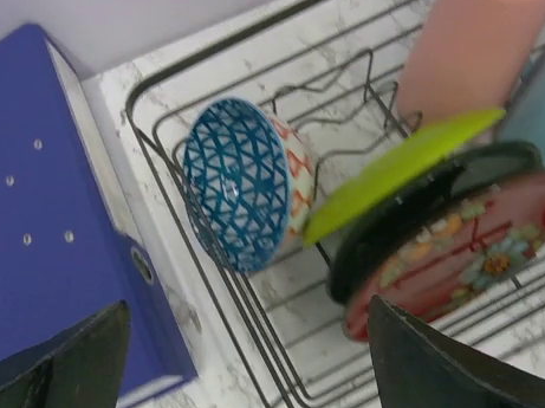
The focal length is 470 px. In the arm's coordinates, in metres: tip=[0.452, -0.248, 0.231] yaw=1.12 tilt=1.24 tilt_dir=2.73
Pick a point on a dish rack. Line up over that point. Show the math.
Dish rack: pixel (312, 376)
Where the gripper would land: (282, 377)
Gap right in the image ≈ 0.022 m
Gap up in the image ≈ 0.001 m
Image right, in the arm's axes = (cos(yaw), sin(yaw)) = (cos(1.12), sin(1.12)) = (0.436, 0.900)
Image up, in the arm's axes = (-sin(yaw), cos(yaw)) = (-0.900, 0.436)
Move = gap right × image right + gap up × image up = 0.022 × (0.436, 0.900) + 0.001 × (-0.900, 0.436) = (0.009, 0.020) m
New position = tip + move = (0.452, -0.248) + (0.009, 0.020) = (0.461, -0.228) m
Length of the move = √(0.009² + 0.020²) = 0.022 m
Lined up before the move (within 0.02 m)? 0.022 ≥ 0.02, so no
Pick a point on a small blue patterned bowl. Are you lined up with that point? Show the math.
Small blue patterned bowl: pixel (247, 163)
Where the gripper would land: (282, 377)
Gap right in the image ≈ -0.021 m
Gap up in the image ≈ 0.158 m
Image right, in the arm's axes = (cos(yaw), sin(yaw)) = (cos(1.12), sin(1.12)) = (0.436, 0.900)
Image up, in the arm's axes = (-sin(yaw), cos(yaw)) = (-0.900, 0.436)
Move = gap right × image right + gap up × image up = -0.021 × (0.436, 0.900) + 0.158 × (-0.900, 0.436) = (-0.151, 0.050) m
New position = tip + move = (0.452, -0.248) + (-0.151, 0.050) = (0.301, -0.198) m
Length of the move = √((-0.151)² + 0.050²) = 0.159 m
Lined up (within 0.02 m)? 0.159 ≥ 0.02, so no
